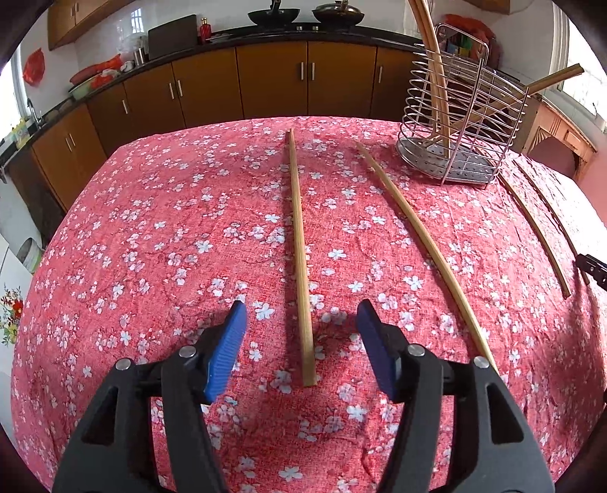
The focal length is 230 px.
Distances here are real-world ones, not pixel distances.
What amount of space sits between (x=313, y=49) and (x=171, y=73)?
0.802 metres

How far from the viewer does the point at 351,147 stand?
0.792 feet

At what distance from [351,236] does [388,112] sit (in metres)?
1.425

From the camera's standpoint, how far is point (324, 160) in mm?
223

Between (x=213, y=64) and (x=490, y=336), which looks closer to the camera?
(x=490, y=336)

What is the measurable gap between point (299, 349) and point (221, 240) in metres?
0.092

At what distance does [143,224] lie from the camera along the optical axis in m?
0.170

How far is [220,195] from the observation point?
0.190 metres

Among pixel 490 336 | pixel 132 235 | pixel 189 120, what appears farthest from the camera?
pixel 189 120

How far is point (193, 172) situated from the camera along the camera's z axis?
0.215 metres

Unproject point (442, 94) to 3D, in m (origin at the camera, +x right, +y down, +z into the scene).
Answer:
(0.129, -0.141, 0.154)

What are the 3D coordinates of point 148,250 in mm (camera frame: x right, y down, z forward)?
(-118, 3, 152)

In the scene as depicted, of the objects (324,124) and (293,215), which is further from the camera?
(324,124)

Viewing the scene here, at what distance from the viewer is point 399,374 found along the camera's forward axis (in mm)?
66

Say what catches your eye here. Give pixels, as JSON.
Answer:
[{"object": "wire utensil holder", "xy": [458, 121]}]

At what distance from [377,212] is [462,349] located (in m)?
0.119

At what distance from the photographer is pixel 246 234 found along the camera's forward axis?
6.36 inches

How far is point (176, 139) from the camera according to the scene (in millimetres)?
271
